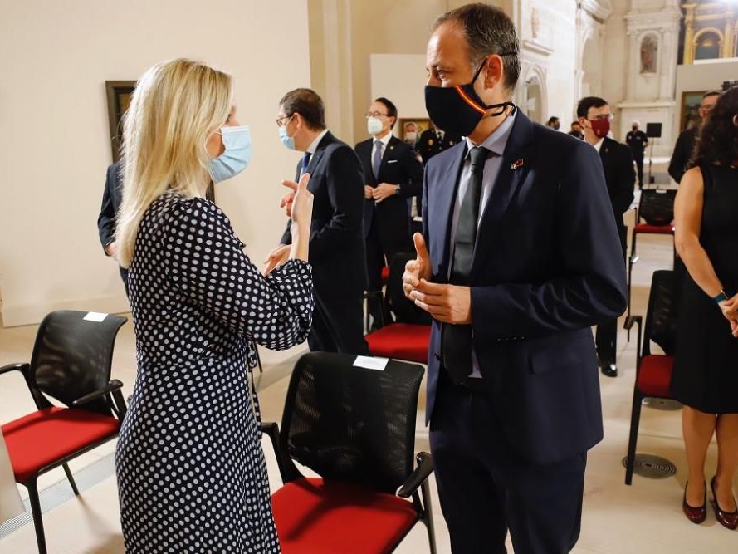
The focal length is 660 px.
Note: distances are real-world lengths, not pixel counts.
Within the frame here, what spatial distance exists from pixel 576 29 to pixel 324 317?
1720 cm

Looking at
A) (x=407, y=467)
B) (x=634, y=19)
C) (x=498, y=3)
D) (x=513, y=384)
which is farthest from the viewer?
(x=634, y=19)

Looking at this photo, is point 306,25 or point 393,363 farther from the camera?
point 306,25

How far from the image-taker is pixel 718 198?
2.58m

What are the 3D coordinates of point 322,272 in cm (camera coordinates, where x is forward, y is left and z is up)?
(373, 26, 3)

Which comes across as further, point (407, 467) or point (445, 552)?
point (445, 552)

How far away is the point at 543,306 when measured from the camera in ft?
4.86

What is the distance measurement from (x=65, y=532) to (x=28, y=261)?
169 inches

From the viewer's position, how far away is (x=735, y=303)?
256 centimetres

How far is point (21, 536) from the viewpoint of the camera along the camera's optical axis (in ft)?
9.87

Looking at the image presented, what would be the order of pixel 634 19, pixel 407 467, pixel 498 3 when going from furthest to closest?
pixel 634 19 → pixel 498 3 → pixel 407 467

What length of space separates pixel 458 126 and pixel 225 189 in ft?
19.3

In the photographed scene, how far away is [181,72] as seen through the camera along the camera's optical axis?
1473 mm

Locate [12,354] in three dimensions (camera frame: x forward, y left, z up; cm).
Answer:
(570, 303, -66)

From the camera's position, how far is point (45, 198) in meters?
6.51

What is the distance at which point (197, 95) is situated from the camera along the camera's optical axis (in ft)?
4.84

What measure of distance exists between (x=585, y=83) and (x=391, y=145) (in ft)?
62.9

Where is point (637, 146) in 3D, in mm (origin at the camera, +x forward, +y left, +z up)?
(14976, -6100, 2955)

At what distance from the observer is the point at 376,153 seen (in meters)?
5.78

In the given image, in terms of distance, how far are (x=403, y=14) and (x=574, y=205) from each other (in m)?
9.56

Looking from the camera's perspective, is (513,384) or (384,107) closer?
(513,384)

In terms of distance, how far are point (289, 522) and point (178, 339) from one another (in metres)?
0.92

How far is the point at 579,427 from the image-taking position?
158 cm
